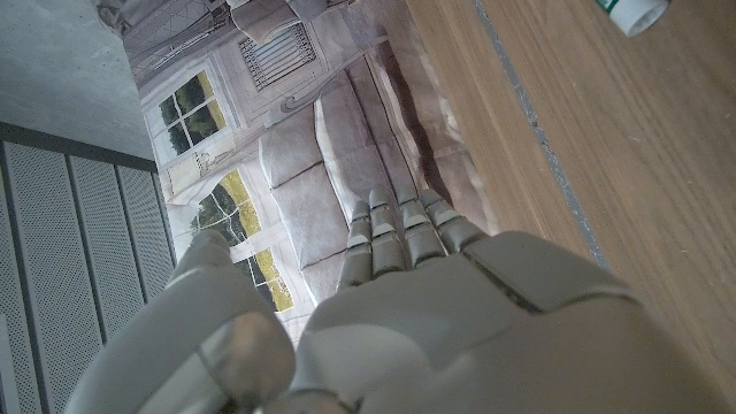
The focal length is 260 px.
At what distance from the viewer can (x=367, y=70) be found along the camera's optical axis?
58.6 centimetres

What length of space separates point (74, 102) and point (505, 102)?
157.1 centimetres

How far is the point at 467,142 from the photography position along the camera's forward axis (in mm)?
551

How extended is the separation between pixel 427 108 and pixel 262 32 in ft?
1.625

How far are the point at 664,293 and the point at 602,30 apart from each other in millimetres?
202

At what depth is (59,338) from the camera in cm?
97.3

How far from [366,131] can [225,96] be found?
1.460 feet

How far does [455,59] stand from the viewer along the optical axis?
458 millimetres

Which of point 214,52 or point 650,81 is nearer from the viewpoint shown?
point 650,81

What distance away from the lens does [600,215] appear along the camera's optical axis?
9.93 inches

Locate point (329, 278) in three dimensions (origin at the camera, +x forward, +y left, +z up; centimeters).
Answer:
(56.3, 7.3, -13.1)

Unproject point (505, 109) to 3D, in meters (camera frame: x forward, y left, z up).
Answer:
(0.354, -0.198, 0.132)

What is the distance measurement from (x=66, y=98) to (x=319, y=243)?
126.7cm

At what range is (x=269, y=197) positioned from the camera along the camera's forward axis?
60.4 centimetres

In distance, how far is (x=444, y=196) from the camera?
0.557m

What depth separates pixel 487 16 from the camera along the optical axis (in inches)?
12.51

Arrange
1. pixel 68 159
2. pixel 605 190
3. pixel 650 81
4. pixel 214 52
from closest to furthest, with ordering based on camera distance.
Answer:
pixel 650 81 < pixel 605 190 < pixel 214 52 < pixel 68 159

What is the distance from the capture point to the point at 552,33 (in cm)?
23.0

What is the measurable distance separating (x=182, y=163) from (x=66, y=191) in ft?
2.850

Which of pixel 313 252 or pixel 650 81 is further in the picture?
pixel 313 252

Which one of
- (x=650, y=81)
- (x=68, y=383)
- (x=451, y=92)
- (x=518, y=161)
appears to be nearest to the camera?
(x=650, y=81)

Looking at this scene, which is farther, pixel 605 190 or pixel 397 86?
pixel 397 86

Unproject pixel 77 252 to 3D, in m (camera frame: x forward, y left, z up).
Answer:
(1.100, 1.224, -0.152)
